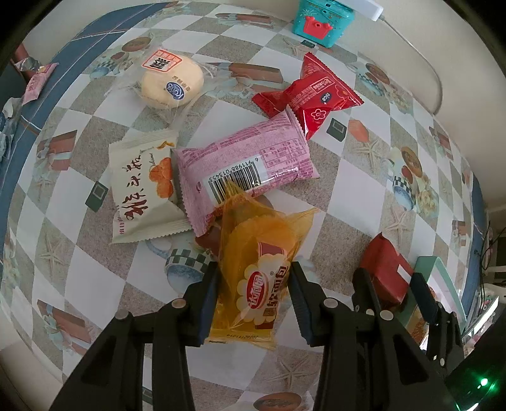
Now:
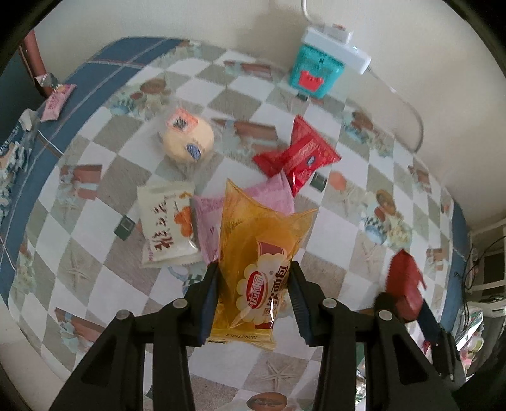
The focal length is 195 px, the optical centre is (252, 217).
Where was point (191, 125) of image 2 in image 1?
[172, 63]
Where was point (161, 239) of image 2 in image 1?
[132, 204]
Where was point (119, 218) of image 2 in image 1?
[91, 186]
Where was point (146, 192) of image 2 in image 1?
[118, 148]
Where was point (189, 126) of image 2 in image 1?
[171, 64]
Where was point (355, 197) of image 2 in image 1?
[379, 151]
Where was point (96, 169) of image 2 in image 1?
[71, 136]
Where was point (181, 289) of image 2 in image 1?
[163, 269]
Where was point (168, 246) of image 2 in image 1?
[141, 212]
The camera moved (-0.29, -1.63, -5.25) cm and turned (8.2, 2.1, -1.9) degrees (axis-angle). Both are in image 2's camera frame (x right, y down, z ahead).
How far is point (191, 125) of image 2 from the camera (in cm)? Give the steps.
Same point in image 1: (172, 63)
Lens distortion: too large to triangulate
Estimated depth ≈ 18.2 cm
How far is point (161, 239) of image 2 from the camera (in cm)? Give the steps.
Same point in image 1: (132, 204)
Lens distortion: too large to triangulate
Estimated depth ≈ 16.9 cm
